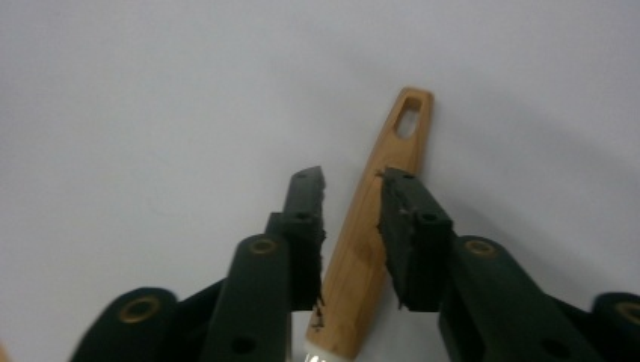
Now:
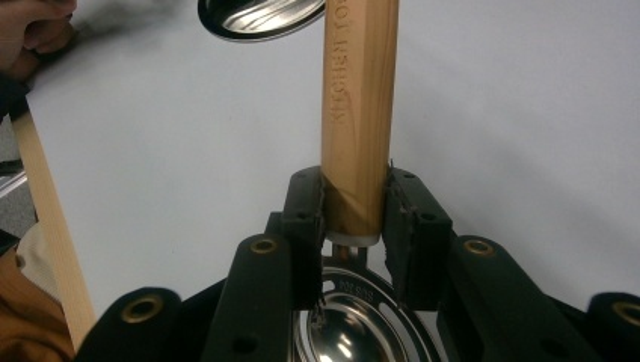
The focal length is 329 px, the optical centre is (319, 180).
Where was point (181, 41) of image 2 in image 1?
out of view
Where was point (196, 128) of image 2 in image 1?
[23, 30]
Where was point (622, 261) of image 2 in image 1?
[420, 73]
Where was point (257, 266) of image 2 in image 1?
on the gripper
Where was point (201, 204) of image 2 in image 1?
[37, 104]
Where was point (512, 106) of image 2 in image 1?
out of view
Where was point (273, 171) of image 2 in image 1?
[109, 57]
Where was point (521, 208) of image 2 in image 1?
[339, 45]
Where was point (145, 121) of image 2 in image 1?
out of view
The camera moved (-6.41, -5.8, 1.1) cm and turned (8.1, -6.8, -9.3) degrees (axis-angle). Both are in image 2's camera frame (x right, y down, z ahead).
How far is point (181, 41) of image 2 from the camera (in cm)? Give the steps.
Match in image 1: out of view, so can't triangulate
Depth by eye ~ 29.6 cm
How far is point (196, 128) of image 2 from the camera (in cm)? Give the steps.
Match in image 1: (23, 30)
Lens distortion: small
Corrected for the turn = (23, 30) rotated by (-8.1, 6.8, 9.3) degrees = (121, 57)
Parallax in x = 121 - 196 = -75 px
Pixels from centre = 121 - 319 = -198 px
Depth = (focal length * move right - pixels from centre * move ahead) / parallax = (329 * (-6.41) - (-198) * 1.1) / (-75) = (-2108.89 - (-217.8)) / (-75) = -1891.09 / (-75) = 25.2 cm
